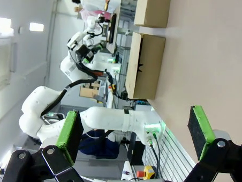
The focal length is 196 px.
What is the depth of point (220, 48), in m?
0.378
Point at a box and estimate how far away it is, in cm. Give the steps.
Position in the image: (145, 64)
Opposite edges: (139, 98), (149, 35)
Span in the image = sqrt((149 - 139)^2 + (98 - 35)^2) = 64 px
Real span ≈ 23.7 cm
Distance = focal length * real span / span in the image = 196 * 23.7 / 64 = 72.6 cm
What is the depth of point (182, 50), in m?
0.556
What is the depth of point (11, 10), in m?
2.908
